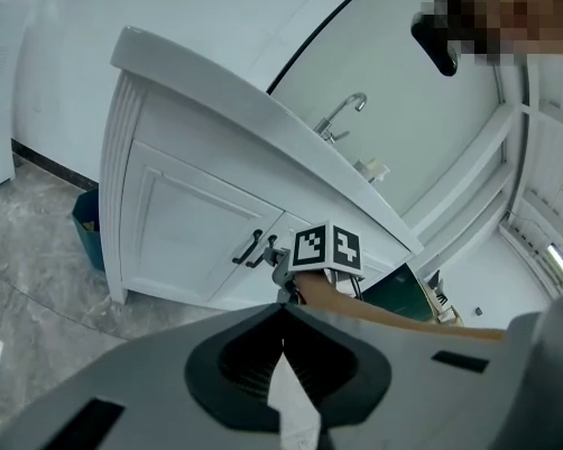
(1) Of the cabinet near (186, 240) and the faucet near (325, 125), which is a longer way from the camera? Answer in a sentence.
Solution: Of the cabinet near (186, 240) and the faucet near (325, 125), the more distant from the viewpoint is the faucet.
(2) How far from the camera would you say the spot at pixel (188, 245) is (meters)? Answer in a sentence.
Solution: The distance between the lens and the spot at pixel (188, 245) is 0.345 m.
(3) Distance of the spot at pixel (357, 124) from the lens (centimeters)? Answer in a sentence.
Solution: The spot at pixel (357, 124) has a depth from the camera of 79.6 cm.
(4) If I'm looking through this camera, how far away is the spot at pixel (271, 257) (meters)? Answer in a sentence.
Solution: The distance from the camera to the spot at pixel (271, 257) is 0.310 m.
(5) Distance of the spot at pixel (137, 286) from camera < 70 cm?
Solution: Yes
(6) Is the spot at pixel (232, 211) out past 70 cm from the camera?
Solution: No
